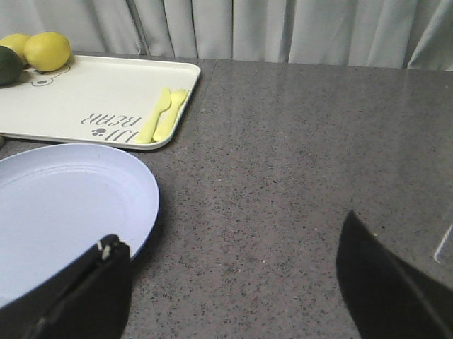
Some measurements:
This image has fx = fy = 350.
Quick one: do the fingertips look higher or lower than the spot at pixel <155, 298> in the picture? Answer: higher
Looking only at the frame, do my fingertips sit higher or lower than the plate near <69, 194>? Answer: lower
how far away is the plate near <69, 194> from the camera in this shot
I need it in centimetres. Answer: around 39.9cm
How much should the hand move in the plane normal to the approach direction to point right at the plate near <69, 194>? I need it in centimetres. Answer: left: 18.1cm, down: 10.5cm
